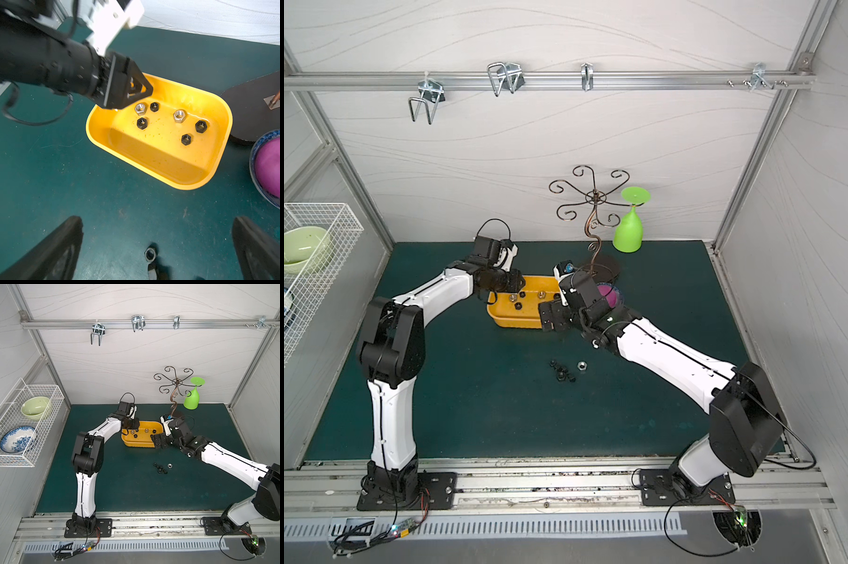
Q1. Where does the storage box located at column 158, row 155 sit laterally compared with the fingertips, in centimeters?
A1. 0.9 cm to the right

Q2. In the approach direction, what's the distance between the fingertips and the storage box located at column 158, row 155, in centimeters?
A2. Approx. 20.5 cm

